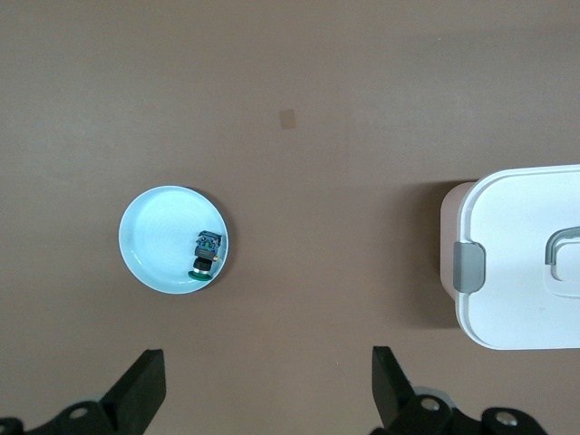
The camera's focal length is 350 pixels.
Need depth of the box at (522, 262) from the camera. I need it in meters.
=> About 0.437 m
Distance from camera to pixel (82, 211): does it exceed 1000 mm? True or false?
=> False
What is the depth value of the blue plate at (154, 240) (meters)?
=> About 0.605 m
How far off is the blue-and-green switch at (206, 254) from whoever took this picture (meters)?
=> About 0.574 m
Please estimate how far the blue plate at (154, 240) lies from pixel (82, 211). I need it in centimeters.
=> About 13.5 cm
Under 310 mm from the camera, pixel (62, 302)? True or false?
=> False
